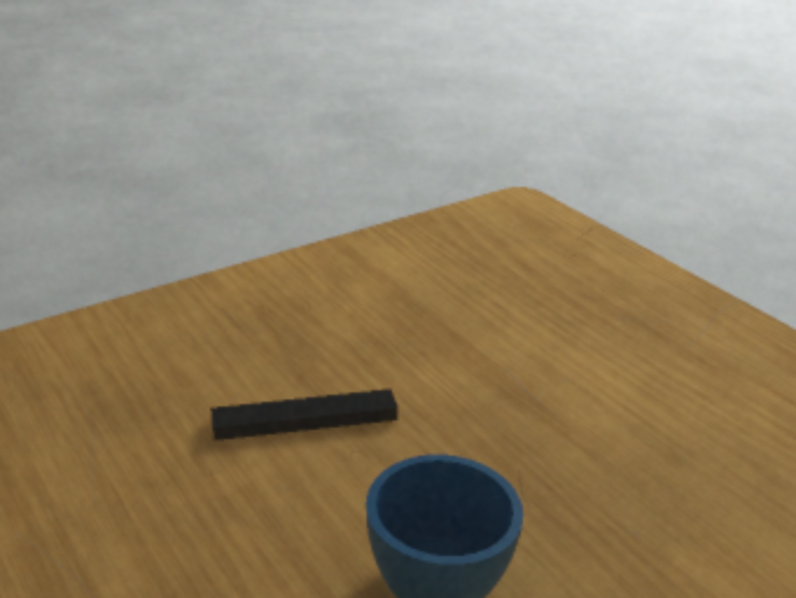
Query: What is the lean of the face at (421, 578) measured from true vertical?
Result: 7 degrees
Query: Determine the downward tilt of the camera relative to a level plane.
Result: 31 degrees
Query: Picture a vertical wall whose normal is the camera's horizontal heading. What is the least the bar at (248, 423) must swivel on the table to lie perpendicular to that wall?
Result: 75 degrees
